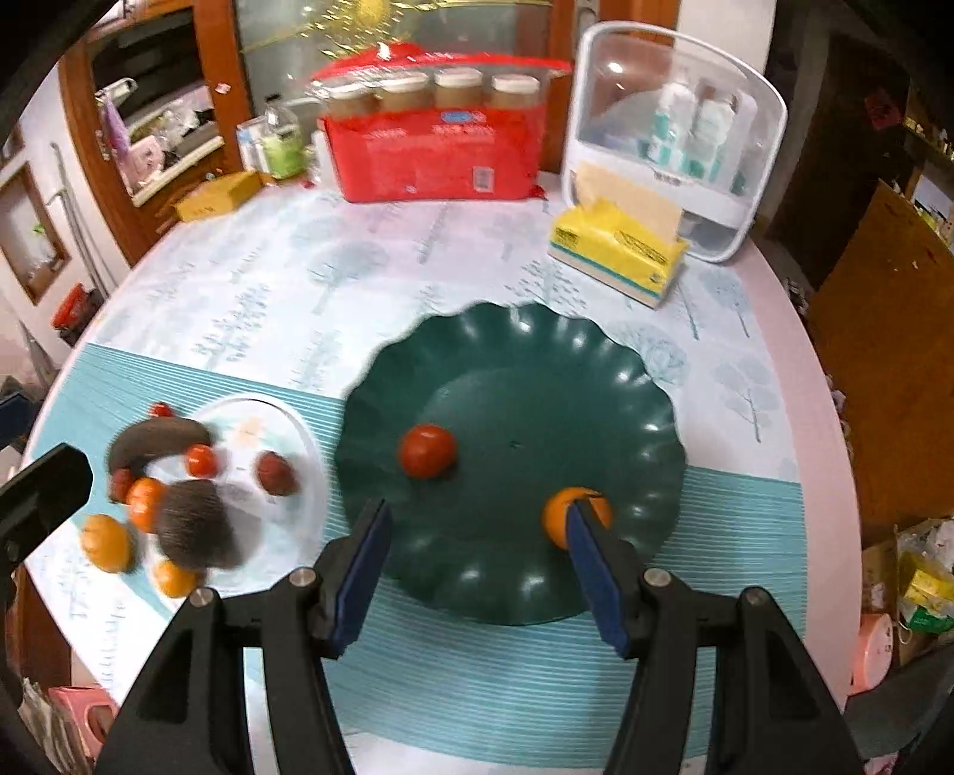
Since the red tomato seen at x=429, y=448 won't move, the white plate seen at x=276, y=531 must go to the right in the image to meet it.
Compared with the white plate seen at x=276, y=531, the green plate seen at x=544, y=405 sits to the right in the photo.
To reach the small orange fruit seen at x=554, y=512, the white plate seen at x=276, y=531 would have to move horizontally in the image, toward the right.
the on-screen vertical direction for getting the white plate seen at x=276, y=531 to the green plate seen at x=544, y=405 is up
